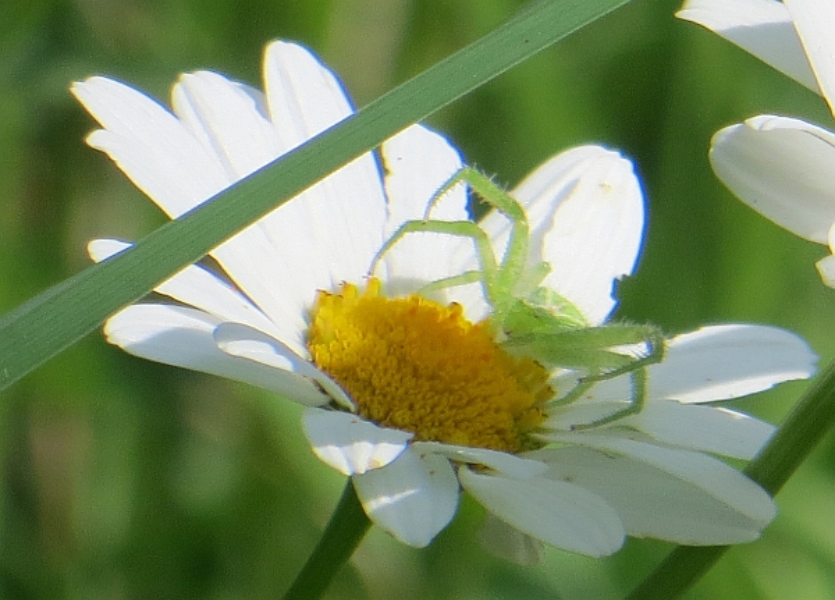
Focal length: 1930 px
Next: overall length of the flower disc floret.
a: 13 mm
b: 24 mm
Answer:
a
